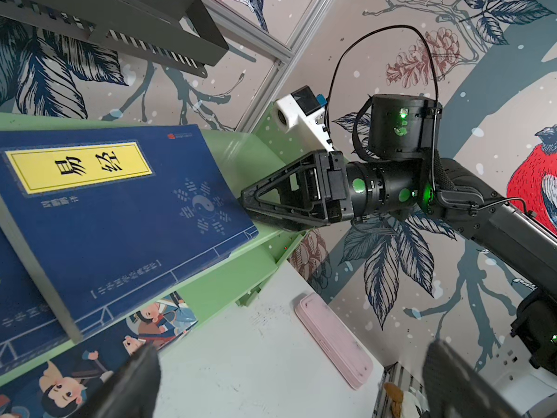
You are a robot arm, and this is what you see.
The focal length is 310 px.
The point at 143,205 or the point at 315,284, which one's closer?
point at 143,205

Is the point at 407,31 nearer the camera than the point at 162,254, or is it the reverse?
point at 162,254

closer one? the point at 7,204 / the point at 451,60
point at 7,204

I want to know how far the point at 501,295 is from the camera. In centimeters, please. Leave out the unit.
71.7

